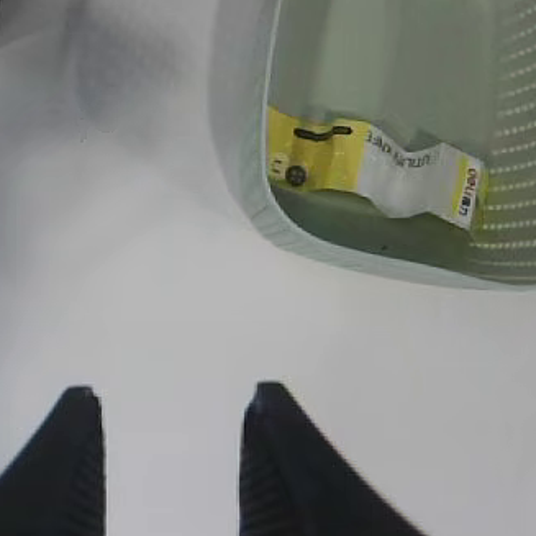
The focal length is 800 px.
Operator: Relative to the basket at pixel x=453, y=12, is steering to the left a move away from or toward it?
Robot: away from
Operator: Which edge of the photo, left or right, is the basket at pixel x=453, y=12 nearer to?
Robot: right
